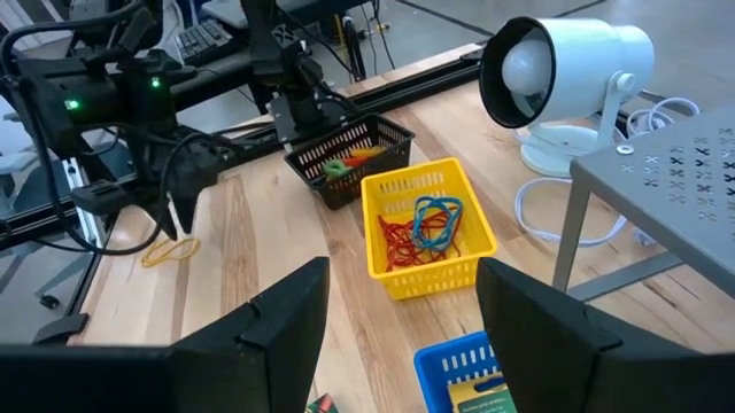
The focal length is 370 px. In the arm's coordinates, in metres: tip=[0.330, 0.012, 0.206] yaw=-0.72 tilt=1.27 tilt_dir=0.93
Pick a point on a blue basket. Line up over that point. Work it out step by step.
Blue basket: pixel (457, 360)
Where the gripper would land: below the picture
Offset right in the picture ≈ 0.012 m
Offset up in the picture ≈ 0.068 m
Picture right, in the arm's axes = (cos(yaw), sin(yaw)) = (cos(-0.72), sin(-0.72)) = (0.752, -0.659)
Picture up, in the arm's axes = (-sin(yaw), cos(yaw)) = (0.659, 0.752)
Move = offset right × picture right + offset up × picture up = 0.012 × (0.752, -0.659) + 0.068 × (0.659, 0.752) = (0.054, 0.043) m
Target = tip + move = (0.330, 0.012) + (0.054, 0.043) = (0.384, 0.055) m
Length of the move = √(0.054² + 0.043²) = 0.069 m
Already lined up (within 0.02 m)? 0.069 ≥ 0.02, so no
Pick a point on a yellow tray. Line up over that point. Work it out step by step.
Yellow tray: pixel (434, 178)
Where the gripper would land: below the picture
Offset right in the picture ≈ 0.026 m
Offset up in the picture ≈ 0.294 m
Picture right, in the arm's axes = (cos(yaw), sin(yaw)) = (cos(-0.72), sin(-0.72)) = (0.752, -0.659)
Picture up, in the arm's axes = (-sin(yaw), cos(yaw)) = (0.659, 0.752)
Move = offset right × picture right + offset up × picture up = 0.026 × (0.752, -0.659) + 0.294 × (0.659, 0.752) = (0.213, 0.204) m
Target = tip + move = (0.330, 0.012) + (0.213, 0.204) = (0.543, 0.216) m
Length of the move = √(0.213² + 0.204²) = 0.295 m
Already lined up (within 0.02 m)? 0.295 ≥ 0.02, so no
